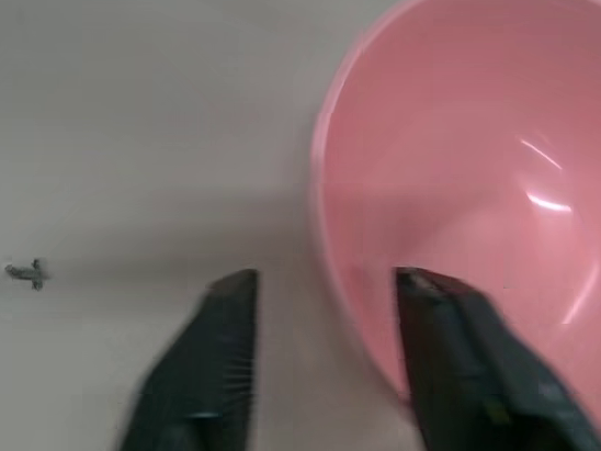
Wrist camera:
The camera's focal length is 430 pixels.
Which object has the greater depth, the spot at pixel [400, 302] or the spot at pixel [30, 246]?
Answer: the spot at pixel [30, 246]
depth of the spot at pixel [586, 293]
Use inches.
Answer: ~6.2 inches
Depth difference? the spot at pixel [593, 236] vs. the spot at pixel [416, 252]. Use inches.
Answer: ~0.8 inches
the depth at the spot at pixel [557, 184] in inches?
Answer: ~6.4 inches
